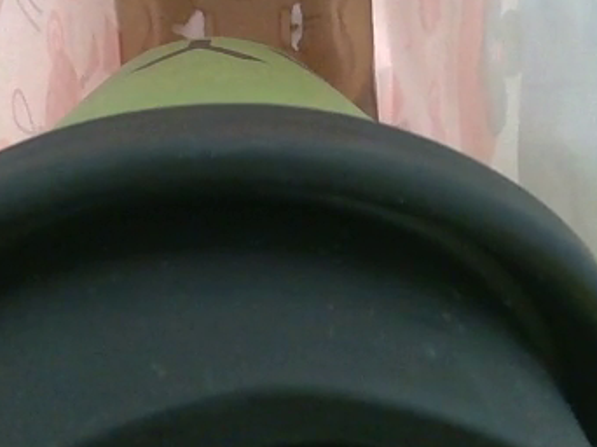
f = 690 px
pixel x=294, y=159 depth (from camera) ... 0.05 metres.
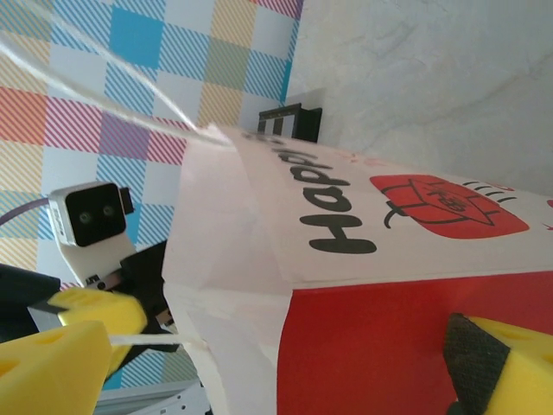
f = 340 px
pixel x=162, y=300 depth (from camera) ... 0.27 metres.
